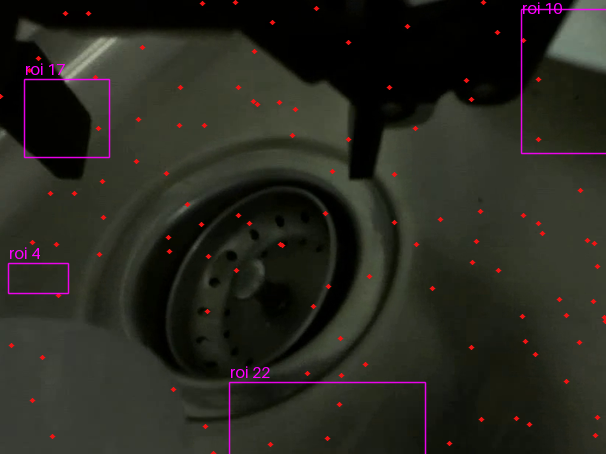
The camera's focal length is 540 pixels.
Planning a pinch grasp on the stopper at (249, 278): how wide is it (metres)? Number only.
0.073
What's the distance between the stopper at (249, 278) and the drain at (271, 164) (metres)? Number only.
0.052
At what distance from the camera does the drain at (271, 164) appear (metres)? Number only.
0.217
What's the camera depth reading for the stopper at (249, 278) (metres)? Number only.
0.186
